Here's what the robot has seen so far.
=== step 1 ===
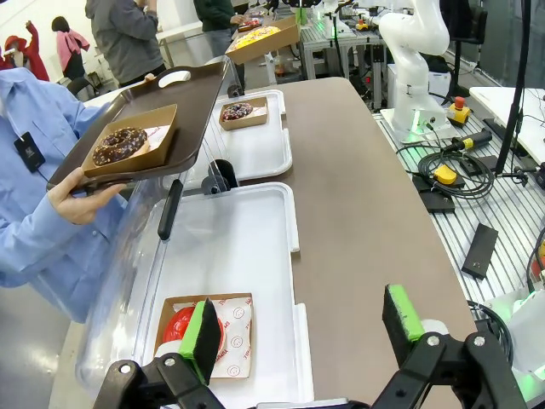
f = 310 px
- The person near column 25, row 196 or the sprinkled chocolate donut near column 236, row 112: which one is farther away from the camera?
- The sprinkled chocolate donut
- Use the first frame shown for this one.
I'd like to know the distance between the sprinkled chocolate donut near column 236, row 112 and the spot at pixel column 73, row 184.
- 56.9 centimeters
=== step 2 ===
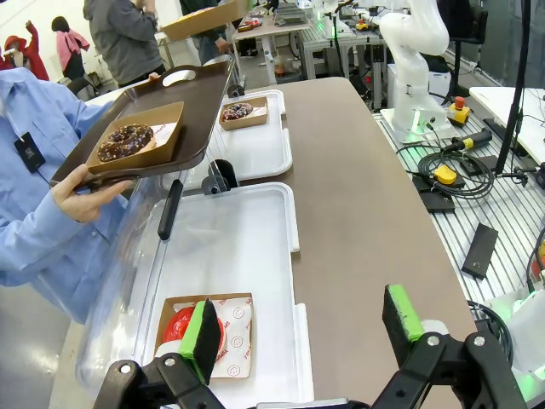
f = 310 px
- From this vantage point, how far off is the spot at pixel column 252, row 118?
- 83.6 centimeters
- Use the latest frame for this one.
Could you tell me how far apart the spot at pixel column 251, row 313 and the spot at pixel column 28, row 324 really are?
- 204.5 centimeters
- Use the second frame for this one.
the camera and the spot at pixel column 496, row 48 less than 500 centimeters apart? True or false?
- True
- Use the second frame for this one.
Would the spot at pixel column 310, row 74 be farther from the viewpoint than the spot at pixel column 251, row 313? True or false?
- True
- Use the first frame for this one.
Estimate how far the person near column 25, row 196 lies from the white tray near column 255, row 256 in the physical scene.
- 44.0 centimeters
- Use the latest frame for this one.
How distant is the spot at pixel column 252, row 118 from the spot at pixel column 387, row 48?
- 191.5 centimeters
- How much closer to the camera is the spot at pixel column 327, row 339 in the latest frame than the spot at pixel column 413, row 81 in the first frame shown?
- 43.3 centimeters
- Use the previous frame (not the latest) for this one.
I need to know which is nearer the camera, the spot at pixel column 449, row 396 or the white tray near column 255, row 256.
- The spot at pixel column 449, row 396
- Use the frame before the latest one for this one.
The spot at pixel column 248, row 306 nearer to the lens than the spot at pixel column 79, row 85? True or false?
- True
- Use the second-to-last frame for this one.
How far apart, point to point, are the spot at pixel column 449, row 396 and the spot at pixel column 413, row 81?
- 86.0 centimeters
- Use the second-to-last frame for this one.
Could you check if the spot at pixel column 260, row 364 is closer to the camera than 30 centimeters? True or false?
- False
